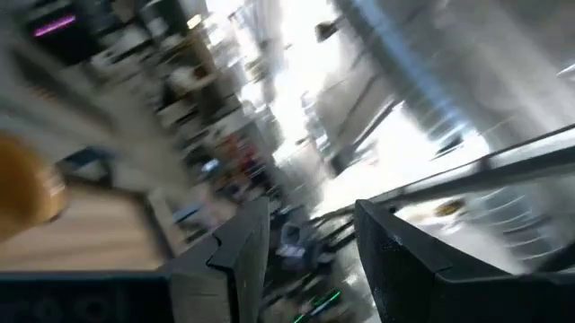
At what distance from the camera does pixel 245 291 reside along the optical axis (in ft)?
0.25

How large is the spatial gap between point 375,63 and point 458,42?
71.5 centimetres

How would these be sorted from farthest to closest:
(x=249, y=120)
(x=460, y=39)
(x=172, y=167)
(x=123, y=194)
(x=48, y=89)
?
(x=249, y=120) → (x=172, y=167) → (x=48, y=89) → (x=460, y=39) → (x=123, y=194)

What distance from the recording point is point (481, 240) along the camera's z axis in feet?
7.81

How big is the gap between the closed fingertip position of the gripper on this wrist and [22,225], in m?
0.32

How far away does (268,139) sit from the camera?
452.6 cm

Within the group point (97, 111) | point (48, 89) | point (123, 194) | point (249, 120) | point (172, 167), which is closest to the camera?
point (123, 194)

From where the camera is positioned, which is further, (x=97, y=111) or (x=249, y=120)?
(x=249, y=120)

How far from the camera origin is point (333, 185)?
3813 millimetres

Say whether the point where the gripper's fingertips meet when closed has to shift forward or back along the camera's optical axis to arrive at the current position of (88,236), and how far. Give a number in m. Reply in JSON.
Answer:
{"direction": "forward", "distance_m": 0.397}

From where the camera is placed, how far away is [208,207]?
174.8 centimetres

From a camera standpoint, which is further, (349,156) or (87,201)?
(349,156)

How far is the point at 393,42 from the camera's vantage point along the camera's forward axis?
2.25 metres

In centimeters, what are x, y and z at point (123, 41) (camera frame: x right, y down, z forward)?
(-206.2, -152.4, 357.7)

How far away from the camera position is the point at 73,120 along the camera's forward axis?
2.44 m

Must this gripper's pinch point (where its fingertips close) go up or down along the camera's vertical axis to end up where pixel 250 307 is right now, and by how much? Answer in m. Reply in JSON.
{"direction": "down", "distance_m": 0.021}

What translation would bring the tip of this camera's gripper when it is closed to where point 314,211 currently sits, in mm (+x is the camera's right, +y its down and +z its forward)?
(350, 678, 4208)

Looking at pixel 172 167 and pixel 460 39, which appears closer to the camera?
pixel 460 39

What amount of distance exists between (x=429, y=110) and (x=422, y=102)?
0.08 m

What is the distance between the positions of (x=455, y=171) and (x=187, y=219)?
196.7 cm

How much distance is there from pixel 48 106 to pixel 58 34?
1.04m

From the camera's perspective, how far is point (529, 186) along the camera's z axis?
193.0 cm

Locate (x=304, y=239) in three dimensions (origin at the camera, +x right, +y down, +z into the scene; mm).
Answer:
(31, 162, 630)

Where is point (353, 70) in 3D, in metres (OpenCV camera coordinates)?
(0.601, -0.884, 2.731)

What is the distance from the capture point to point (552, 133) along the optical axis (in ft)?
5.25

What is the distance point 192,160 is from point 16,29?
2.41 metres

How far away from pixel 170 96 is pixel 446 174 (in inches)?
146.16
